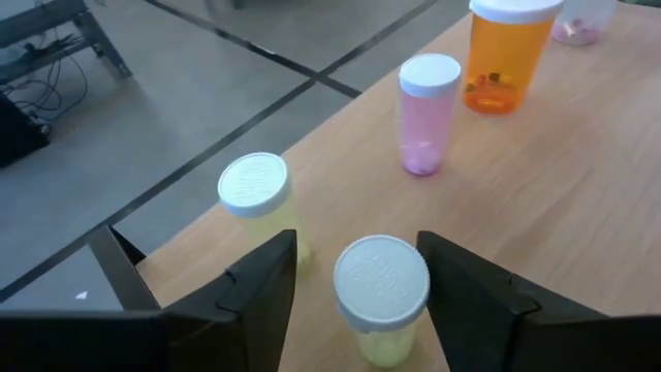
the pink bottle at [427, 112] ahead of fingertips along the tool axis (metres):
0.063
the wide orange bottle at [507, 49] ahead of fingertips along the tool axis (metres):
0.101
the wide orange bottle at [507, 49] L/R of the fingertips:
right
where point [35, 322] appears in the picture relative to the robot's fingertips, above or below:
below
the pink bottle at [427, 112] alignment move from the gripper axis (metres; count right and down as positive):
[0.034, -0.036]
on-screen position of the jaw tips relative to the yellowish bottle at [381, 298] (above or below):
above
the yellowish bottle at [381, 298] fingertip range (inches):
1.2
